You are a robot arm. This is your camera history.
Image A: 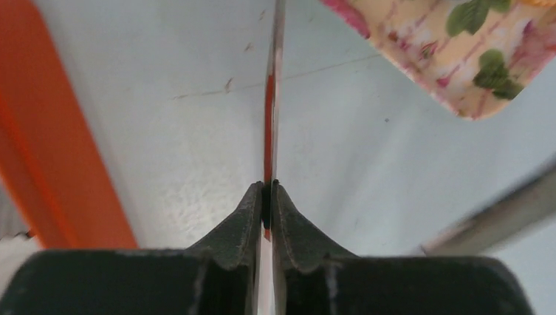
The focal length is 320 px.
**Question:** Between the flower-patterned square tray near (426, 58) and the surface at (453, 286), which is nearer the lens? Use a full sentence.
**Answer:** Comparing how far the surface at (453, 286) and the flower-patterned square tray near (426, 58) are from the camera, the nearer is the surface at (453, 286).

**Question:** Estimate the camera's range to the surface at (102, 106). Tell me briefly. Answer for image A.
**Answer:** The depth of the surface at (102, 106) is 14.9 centimetres.

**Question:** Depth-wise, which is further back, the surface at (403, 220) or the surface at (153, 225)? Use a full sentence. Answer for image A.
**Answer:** Of the surface at (403, 220) and the surface at (153, 225), the one sitting further away is the surface at (403, 220).

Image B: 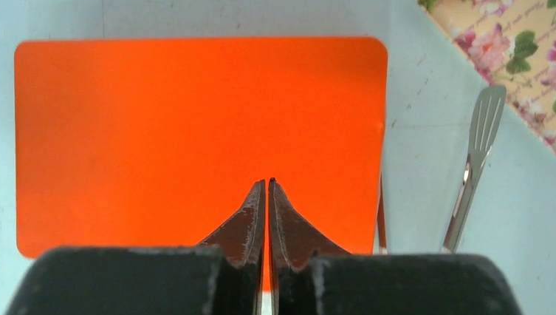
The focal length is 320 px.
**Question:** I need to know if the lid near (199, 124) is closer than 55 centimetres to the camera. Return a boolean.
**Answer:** True

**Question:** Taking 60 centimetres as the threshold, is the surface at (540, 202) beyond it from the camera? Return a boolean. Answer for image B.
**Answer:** False

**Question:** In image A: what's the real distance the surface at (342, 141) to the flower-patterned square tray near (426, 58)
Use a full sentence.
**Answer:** The surface at (342, 141) and the flower-patterned square tray near (426, 58) sit about 6.1 centimetres from each other.

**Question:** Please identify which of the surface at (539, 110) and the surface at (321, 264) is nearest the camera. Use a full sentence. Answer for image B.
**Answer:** Looking at the surface at (539, 110) and the surface at (321, 264), the camera sits closer to the surface at (321, 264).

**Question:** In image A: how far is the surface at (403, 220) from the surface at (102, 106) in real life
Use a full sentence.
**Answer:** A string stretched from the surface at (102, 106) to the surface at (403, 220) would measure 19.8 centimetres.

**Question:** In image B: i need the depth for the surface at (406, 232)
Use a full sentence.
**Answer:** Looking through the camera, the surface at (406, 232) is about 30.1 centimetres away.

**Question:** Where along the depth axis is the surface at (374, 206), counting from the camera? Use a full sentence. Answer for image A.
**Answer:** The distance from the camera to the surface at (374, 206) is 21.2 centimetres.

